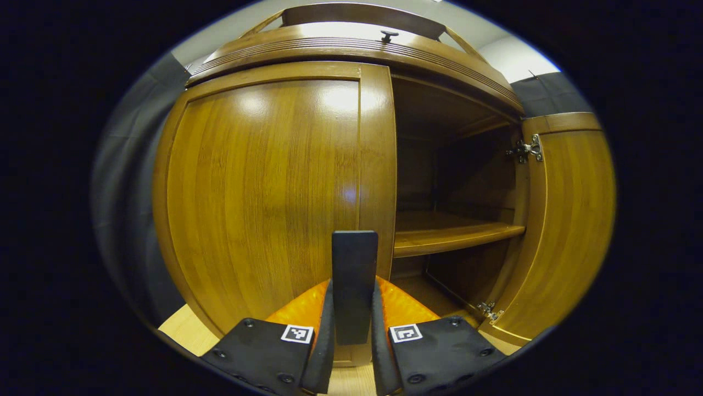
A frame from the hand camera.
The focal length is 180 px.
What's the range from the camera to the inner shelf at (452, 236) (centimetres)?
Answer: 19.8 cm
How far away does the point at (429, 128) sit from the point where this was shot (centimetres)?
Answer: 33.8 cm
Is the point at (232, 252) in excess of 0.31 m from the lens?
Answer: no
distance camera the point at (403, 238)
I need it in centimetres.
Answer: 19.9 cm
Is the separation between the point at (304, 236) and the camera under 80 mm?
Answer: no
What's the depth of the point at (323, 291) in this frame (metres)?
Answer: 0.112 m
